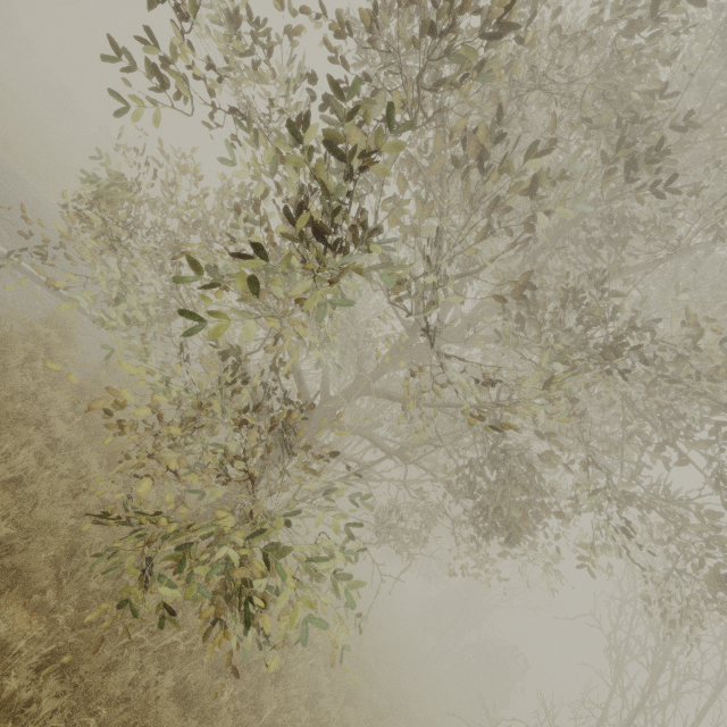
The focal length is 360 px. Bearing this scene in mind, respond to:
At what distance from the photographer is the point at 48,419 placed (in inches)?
247

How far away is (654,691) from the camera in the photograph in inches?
360

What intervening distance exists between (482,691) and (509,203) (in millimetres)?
31375

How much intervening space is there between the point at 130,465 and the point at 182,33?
7051mm

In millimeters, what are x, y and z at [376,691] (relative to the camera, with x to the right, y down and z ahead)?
(418, 10481, 11625)

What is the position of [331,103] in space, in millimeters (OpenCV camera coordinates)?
(-201, -1611, 2256)

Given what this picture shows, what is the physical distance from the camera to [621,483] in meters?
5.93

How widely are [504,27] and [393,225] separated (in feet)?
5.81

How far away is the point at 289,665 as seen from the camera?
25.7 ft

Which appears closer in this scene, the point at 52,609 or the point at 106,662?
the point at 106,662

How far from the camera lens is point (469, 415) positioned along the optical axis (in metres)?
2.86

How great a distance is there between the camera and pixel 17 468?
502 cm

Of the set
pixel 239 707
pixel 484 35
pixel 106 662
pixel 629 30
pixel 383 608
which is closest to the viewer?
pixel 484 35

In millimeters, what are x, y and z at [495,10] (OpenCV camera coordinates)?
(961, -2562, 2641)

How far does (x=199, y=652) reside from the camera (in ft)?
18.0

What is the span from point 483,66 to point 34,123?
2951 centimetres

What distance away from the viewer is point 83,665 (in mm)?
3803

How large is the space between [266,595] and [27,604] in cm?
292

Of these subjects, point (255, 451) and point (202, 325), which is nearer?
point (202, 325)

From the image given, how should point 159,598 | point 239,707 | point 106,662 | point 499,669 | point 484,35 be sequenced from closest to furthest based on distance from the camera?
1. point 484,35
2. point 106,662
3. point 239,707
4. point 159,598
5. point 499,669

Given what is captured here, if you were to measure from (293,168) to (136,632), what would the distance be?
584 cm

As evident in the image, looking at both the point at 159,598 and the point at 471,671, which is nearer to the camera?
the point at 159,598

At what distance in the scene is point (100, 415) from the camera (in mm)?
7531
